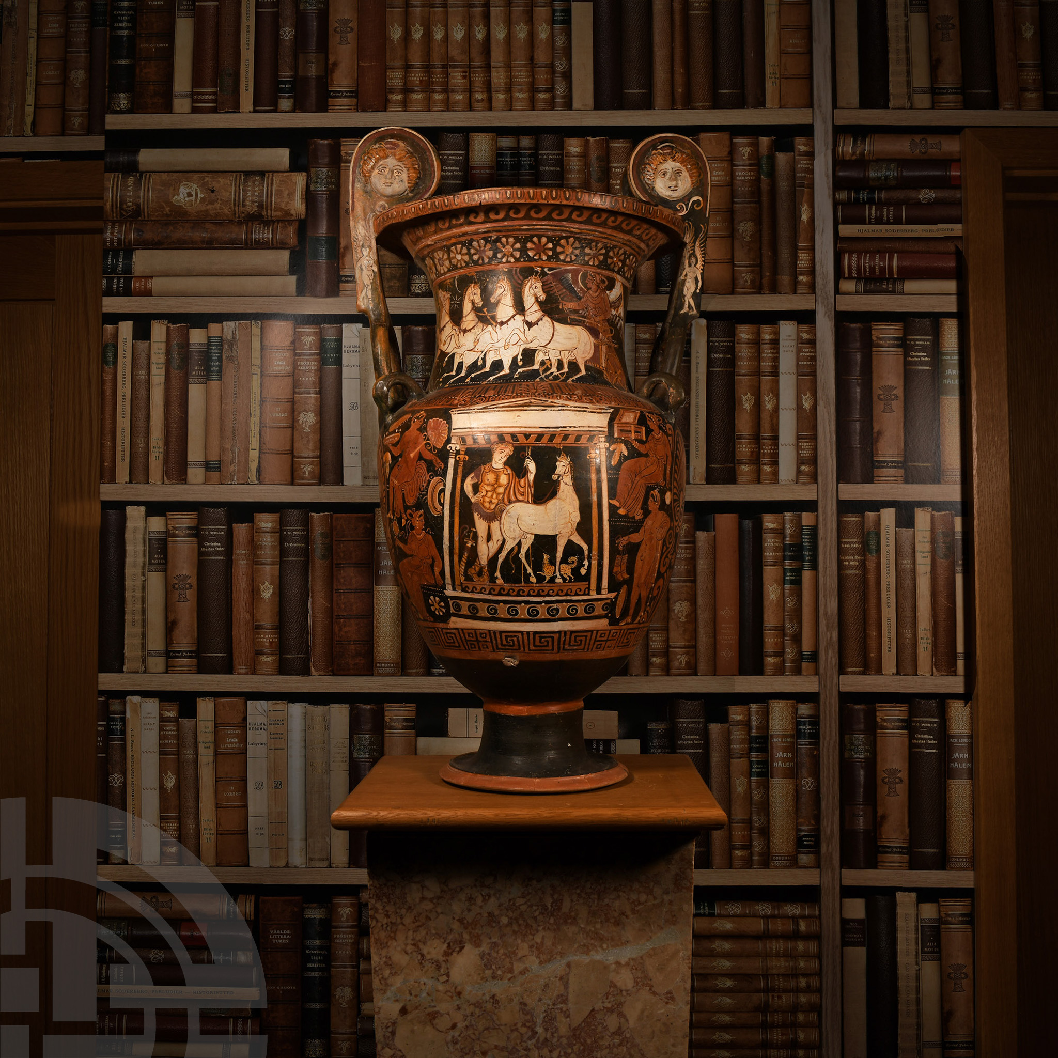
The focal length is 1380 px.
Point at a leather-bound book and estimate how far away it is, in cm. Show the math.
Pixel: (781, 784)
Opposite edges: (781, 699), (783, 867)
Size in pixels = sqrt((783 - 781)^2 + (867 - 699)^2) = 168 px
Real size: about 21.6 cm
Depth = focal length * real size / size in pixels = 1380 * 21.6 / 168 = 177.4 cm
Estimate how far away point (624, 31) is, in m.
1.825
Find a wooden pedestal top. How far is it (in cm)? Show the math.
Pixel: (557, 811)
Opposite edges: (331, 814), (715, 802)
Size in pixels = sqrt((715 - 331)^2 + (814 - 802)^2) = 384 px
Real size: about 39.6 cm
Depth = focal length * real size / size in pixels = 1380 * 39.6 / 384 = 142.3 cm
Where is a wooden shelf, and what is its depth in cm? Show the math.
Pixel: (452, 688)
Opposite edges: (97, 682), (817, 688)
Size in pixels = sqrt((817 - 97)^2 + (688 - 682)^2) = 720 px
Real size: about 93.7 cm
Depth = focal length * real size / size in pixels = 1380 * 93.7 / 720 = 179.6 cm
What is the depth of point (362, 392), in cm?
181.7
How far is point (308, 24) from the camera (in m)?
1.840
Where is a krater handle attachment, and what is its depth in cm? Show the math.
Pixel: (368, 198)
Opposite edges: (381, 424), (389, 128)
Size in pixels = sqrt((389 - 381)^2 + (424 - 128)^2) = 296 px
Real size: about 33.3 cm
Depth = focal length * real size / size in pixels = 1380 * 33.3 / 296 = 155.2 cm
